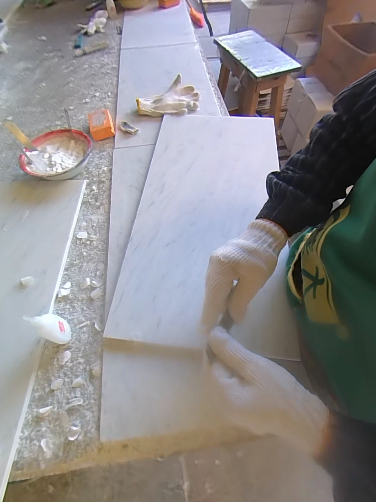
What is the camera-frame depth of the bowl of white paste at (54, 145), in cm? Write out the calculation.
Edge pixels: (20, 155), (89, 155)
Physical size parallel to the image plane ≈ 16.8 cm
Apparent size = 89 - 20 = 69 px
Focal length ≈ 230 px
Distance = focal length · physical size / apparent size = 230 · 16.8 / 69 = 56.0 cm
